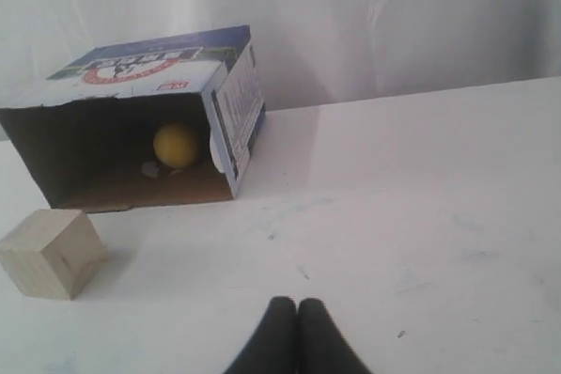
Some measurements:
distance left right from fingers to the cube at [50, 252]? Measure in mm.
Left 216 mm.
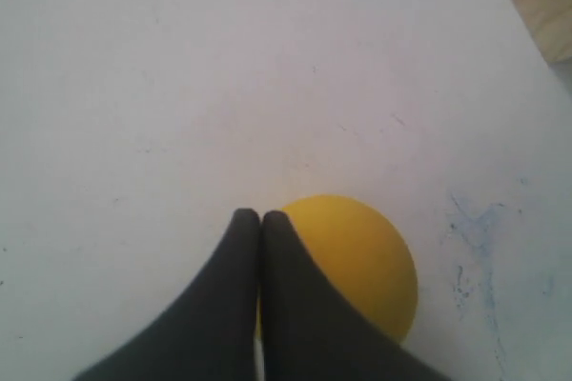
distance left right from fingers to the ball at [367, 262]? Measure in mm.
Right 32 mm.
